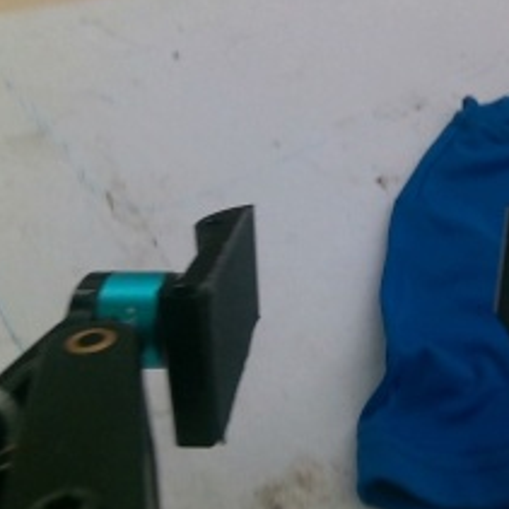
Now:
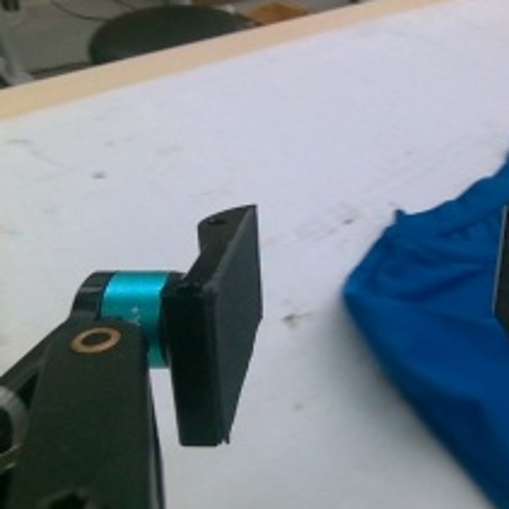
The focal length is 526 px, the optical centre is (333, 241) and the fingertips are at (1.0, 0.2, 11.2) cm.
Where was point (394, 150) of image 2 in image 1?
[451, 52]
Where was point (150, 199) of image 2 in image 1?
[229, 78]
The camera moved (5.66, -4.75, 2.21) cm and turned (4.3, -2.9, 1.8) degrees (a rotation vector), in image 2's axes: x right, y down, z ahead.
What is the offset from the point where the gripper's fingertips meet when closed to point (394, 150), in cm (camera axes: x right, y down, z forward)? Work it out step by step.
Match in image 1: (451, 52)
Lens distortion: small
With the camera's turn undone = (451, 52) rotated by (-4.3, 2.9, -1.8) degrees = (471, 90)
Parallax in x = 471 - 394 = 77 px
Pixels from centre = 471 - 333 = 138 px
Depth = (focal length * move right - pixels from centre * move ahead) / parallax = (526 * 5.66 - 138 * 2.21) / 77 = (2977.16 - 304.98) / 77 = 2672.18 / 77 = 34.7 cm
Right of the camera = (x - centre x) * depth / focal length = (394 - 333) * 34.7 / 526 = 4.0 cm
Down from the camera = (y - centre y) * depth / focal length = (150 - 241) * 34.7 / 526 = -6.0 cm
Offset = (right, down, depth) - fingertips = (4.0, -6.0, 34.7) - (1.0, 0.2, 11.2) = (3.0, -6.2, 23.5) cm
Between the fingers? no
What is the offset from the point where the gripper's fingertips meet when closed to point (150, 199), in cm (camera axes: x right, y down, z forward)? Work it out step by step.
Match in image 1: (229, 78)
Lens distortion: small
With the camera's turn undone = (229, 78) rotated by (-4.3, 2.9, -1.8) degrees = (254, 124)
Parallax in x = 254 - 150 = 104 px
Pixels from centre = 254 - 333 = -79 px
Depth = (focal length * move right - pixels from centre * move ahead) / parallax = (526 * 5.66 - (-79) * 2.21) / 104 = (2977.16 - (-174.59)) / 104 = 3151.75 / 104 = 30.3 cm
Right of the camera = (x - centre x) * depth / focal length = (150 - 333) * 30.3 / 526 = -10.5 cm
Down from the camera = (y - centre y) * depth / focal length = (199 - 241) * 30.3 / 526 = -2.4 cm
Offset = (right, down, depth) - fingertips = (-10.5, -2.4, 30.3) - (1.0, 0.2, 11.2) = (-11.5, -2.6, 19.1) cm
Between the fingers? no
